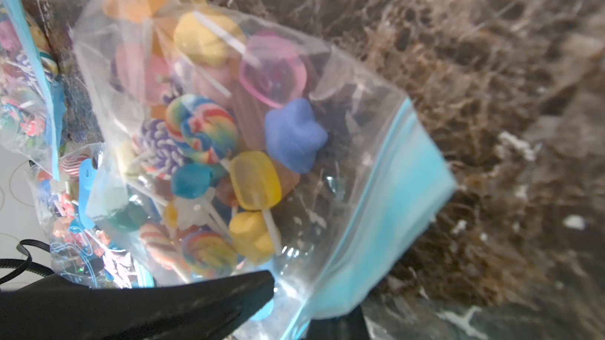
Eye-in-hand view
The Euclidean distance from the gripper fingertips to the bag at (90,260) is 294mm.
